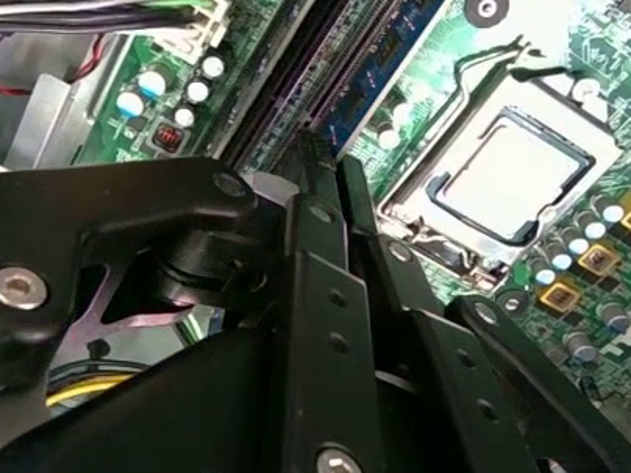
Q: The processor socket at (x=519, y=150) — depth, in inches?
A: The camera is 7.3 inches from the processor socket at (x=519, y=150).
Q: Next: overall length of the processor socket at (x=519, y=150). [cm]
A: around 7.1 centimeters
